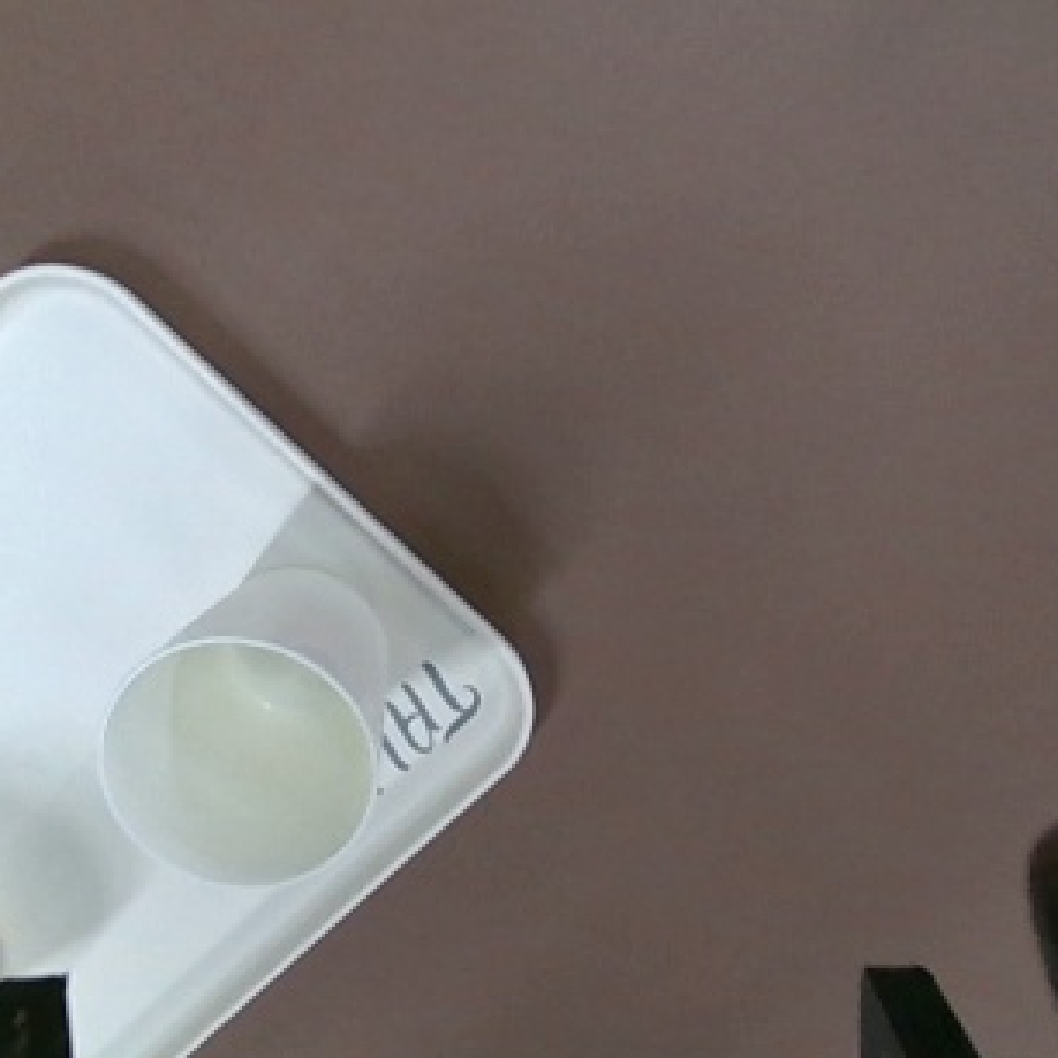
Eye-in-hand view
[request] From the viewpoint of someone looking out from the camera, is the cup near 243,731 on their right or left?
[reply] left
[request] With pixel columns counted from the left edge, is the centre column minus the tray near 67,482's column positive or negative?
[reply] positive
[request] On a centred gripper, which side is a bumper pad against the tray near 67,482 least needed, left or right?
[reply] right
